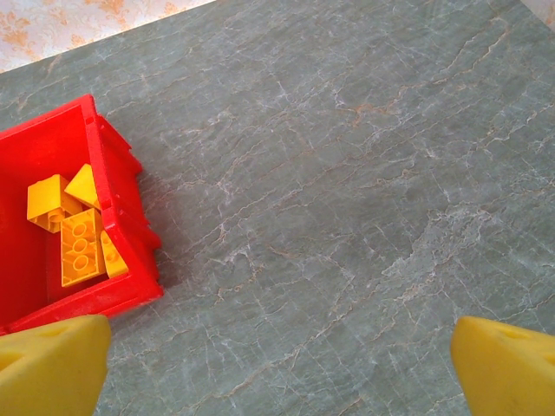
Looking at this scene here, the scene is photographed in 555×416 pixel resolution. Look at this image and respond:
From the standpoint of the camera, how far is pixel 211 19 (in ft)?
1.450

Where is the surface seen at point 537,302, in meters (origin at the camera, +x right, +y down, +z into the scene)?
(0.175, 0.067, 0.229)

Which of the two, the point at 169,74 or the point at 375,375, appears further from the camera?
the point at 169,74

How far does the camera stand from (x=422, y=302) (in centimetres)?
24.2

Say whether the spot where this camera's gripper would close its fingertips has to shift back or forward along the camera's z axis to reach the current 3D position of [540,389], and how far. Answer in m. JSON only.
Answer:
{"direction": "back", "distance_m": 0.029}

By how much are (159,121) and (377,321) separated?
0.980 ft

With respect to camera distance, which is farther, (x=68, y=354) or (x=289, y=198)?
(x=289, y=198)

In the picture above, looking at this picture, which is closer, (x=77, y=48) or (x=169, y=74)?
(x=169, y=74)

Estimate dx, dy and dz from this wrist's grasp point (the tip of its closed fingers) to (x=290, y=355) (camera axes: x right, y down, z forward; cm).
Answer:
(0.6, 7.3, 14.8)

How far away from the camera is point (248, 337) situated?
0.252 m

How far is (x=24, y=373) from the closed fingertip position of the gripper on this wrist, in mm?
57

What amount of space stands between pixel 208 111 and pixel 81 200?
0.506 feet

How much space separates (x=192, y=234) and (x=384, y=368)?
186 mm

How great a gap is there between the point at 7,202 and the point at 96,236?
0.087 metres

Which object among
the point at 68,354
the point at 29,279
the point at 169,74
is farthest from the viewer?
the point at 169,74

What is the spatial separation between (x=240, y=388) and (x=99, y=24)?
0.510m

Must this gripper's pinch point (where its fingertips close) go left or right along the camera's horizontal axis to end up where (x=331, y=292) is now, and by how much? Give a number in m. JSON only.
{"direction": "right", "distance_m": 0.038}

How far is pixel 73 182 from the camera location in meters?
0.306

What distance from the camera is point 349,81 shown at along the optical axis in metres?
0.350

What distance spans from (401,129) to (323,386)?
0.741 feet

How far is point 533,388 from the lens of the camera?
6.6 centimetres

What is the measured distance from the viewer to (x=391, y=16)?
15.10 inches

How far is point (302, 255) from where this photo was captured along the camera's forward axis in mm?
274

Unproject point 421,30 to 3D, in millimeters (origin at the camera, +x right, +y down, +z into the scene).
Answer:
(152, -190, 365)

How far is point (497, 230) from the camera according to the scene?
10.06 inches

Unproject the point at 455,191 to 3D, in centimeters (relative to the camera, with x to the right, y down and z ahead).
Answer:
(14.3, -1.1, 27.6)

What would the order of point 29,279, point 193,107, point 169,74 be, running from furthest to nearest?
point 169,74 > point 193,107 > point 29,279
